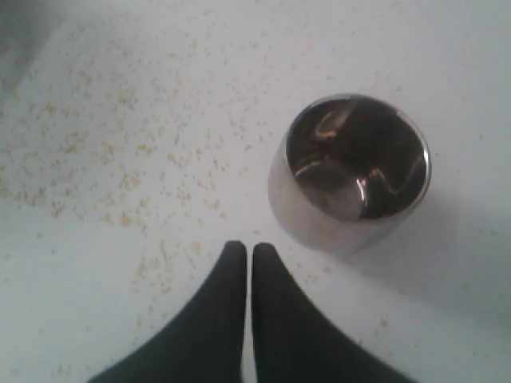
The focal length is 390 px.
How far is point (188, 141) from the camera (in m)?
0.266
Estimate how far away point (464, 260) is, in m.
0.239
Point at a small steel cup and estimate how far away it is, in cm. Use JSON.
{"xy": [350, 173], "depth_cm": 24.8}
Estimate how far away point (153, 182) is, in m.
0.253
